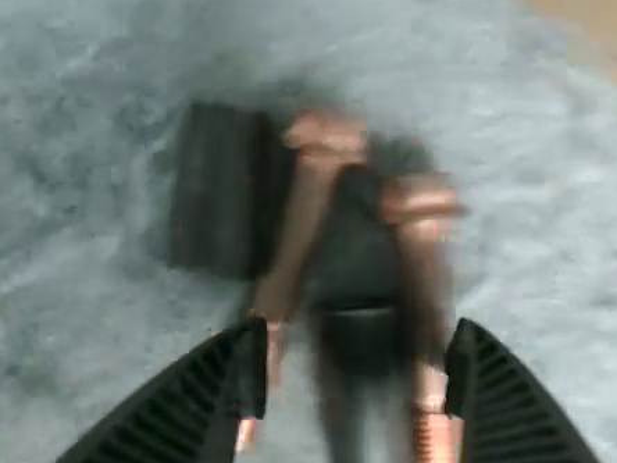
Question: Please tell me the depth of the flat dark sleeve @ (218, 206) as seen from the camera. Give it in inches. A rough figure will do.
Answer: 5 inches

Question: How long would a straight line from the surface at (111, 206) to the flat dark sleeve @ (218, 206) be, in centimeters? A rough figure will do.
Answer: 3 centimeters

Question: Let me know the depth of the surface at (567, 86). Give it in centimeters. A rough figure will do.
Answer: 13 centimeters

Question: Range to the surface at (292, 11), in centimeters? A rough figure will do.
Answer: 13 centimeters

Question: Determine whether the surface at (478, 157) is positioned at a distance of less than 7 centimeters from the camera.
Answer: no

